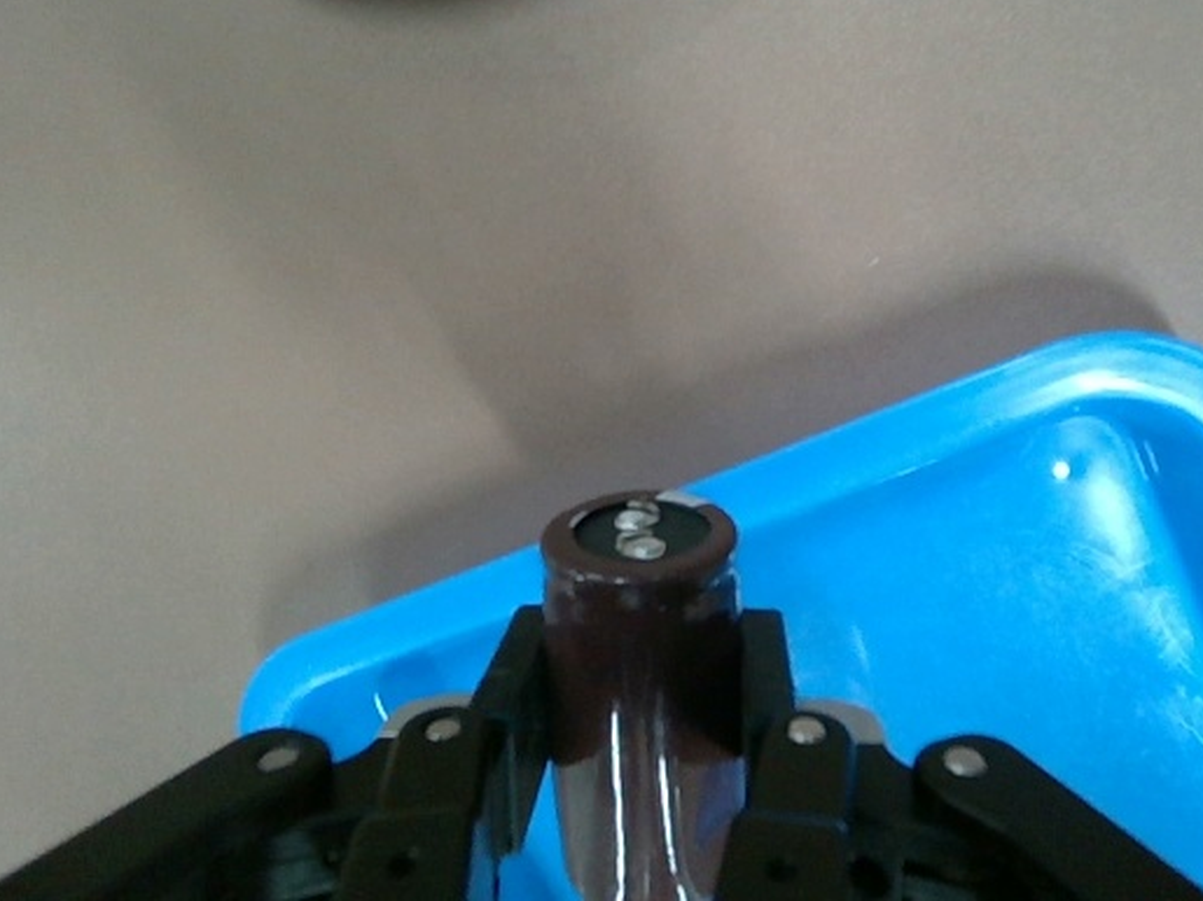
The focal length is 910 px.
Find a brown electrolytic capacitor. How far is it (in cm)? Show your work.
Position in the image: (641, 584)
Opposite edges: (551, 701), (740, 693)
Size in pixels = √((740 - 551)² + (701 - 693)²) = 189 px
Real size ≈ 2.8 cm
Depth = focal length × real size / size in pixels = 910 × 2.8 / 189 = 13.5 cm
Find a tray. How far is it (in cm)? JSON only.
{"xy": [1066, 556], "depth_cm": 22.0}
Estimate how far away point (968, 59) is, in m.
0.202
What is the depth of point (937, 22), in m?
0.202
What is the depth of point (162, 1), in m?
0.228
